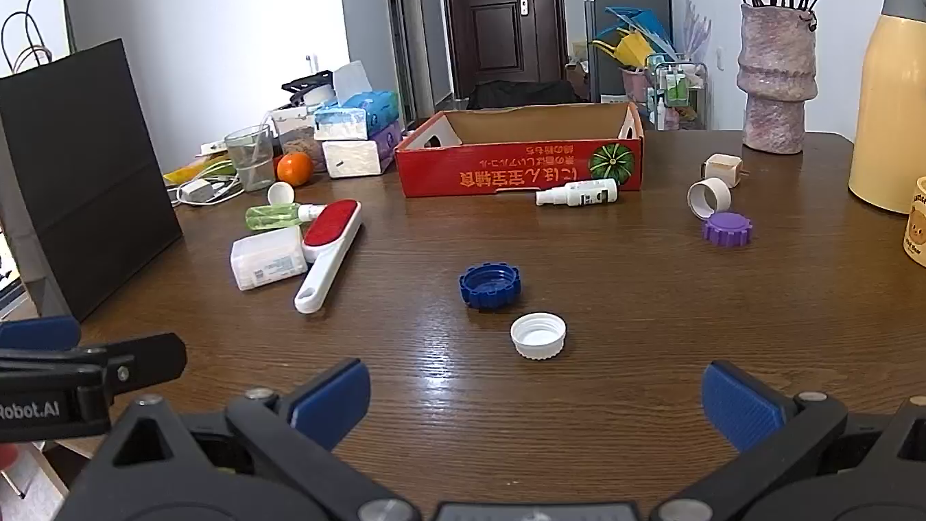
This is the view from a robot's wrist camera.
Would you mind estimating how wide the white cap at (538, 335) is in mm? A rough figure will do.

45

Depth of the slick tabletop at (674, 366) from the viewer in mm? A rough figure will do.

359

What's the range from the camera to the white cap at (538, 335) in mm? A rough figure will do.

391

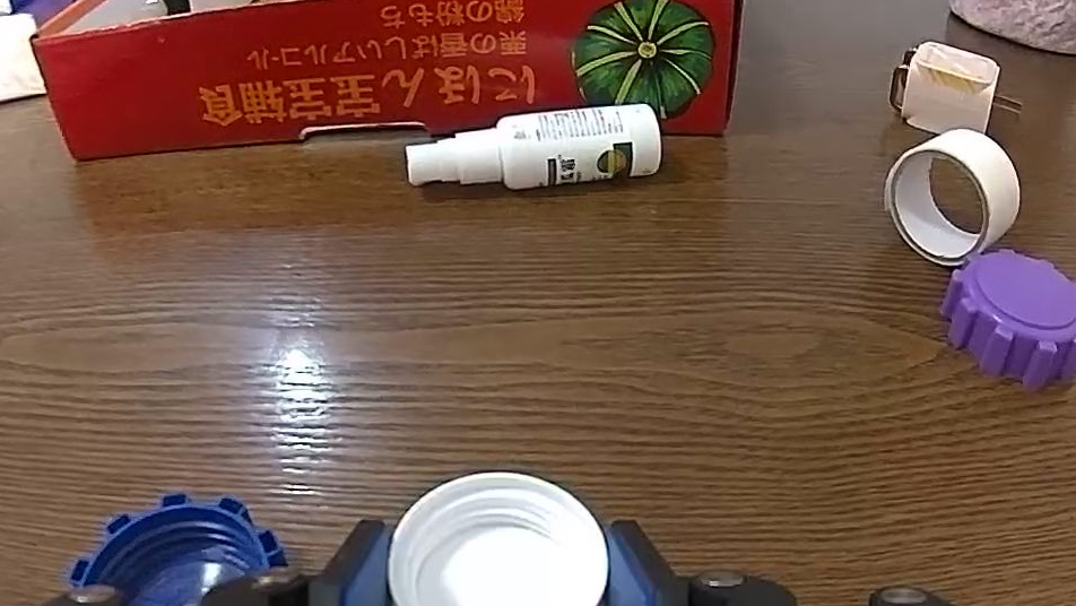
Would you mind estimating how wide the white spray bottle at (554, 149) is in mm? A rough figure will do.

29

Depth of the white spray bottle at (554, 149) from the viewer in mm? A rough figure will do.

311

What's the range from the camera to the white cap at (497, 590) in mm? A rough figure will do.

137

